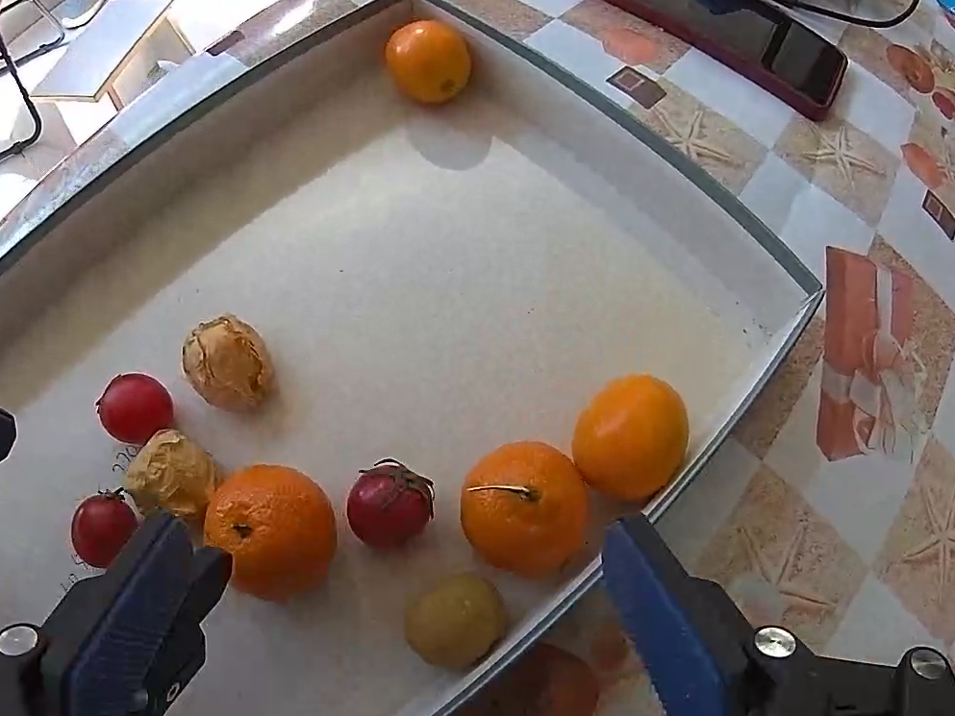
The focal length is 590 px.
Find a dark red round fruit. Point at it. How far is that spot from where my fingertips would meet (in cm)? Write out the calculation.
Where the fingertips would meet: at (400, 521), depth ≈ 12.9 cm
Dark red round fruit: at (388, 506), depth ≈ 15.6 cm
Forward = object depth − fingertip depth = 15.6 − 12.9 = 2.7 cm
Right of the fingertips ≈ -0.3 cm
Down from the fingertips ≈ 0.4 cm
Straight-line distance = √(forward² + right² + down²) = √(2.7² + (-0.3)² + 0.4²) = 2.7 cm
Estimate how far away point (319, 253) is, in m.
0.21
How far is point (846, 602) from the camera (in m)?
0.15
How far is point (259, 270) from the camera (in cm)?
20.9
